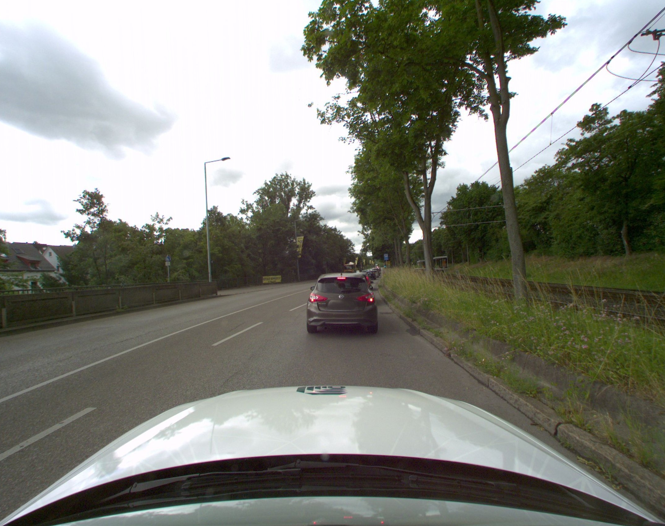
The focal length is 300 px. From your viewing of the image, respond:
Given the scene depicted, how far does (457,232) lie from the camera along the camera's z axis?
50.6 metres

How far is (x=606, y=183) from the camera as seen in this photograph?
1933cm

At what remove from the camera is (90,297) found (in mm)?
10664

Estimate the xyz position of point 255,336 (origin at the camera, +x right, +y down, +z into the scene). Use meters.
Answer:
(-1.90, 1.76, 7.12)

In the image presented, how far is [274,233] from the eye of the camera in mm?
46595

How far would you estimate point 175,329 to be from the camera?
26.2ft

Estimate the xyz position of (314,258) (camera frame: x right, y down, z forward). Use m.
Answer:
(-4.01, -0.91, 62.03)

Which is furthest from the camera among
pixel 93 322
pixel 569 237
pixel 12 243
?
pixel 569 237

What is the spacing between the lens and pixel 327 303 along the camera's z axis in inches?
280

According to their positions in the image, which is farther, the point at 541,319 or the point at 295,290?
the point at 295,290

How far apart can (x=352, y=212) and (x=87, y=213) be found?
780 inches

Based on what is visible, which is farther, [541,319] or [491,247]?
[491,247]

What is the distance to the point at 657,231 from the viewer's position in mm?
18623

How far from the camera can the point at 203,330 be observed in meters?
7.92

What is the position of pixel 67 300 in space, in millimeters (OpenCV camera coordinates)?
(-9121, 1284, 9720)

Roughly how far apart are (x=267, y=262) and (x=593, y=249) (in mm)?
37511

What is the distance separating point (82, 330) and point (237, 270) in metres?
33.7

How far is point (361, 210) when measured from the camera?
1009 inches

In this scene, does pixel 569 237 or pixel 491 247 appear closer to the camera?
pixel 569 237

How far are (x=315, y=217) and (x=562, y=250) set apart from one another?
150 ft

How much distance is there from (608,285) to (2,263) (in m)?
31.7

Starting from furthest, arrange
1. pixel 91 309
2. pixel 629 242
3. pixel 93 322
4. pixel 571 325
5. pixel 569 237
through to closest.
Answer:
pixel 569 237
pixel 629 242
pixel 91 309
pixel 93 322
pixel 571 325

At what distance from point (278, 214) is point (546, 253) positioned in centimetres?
3530
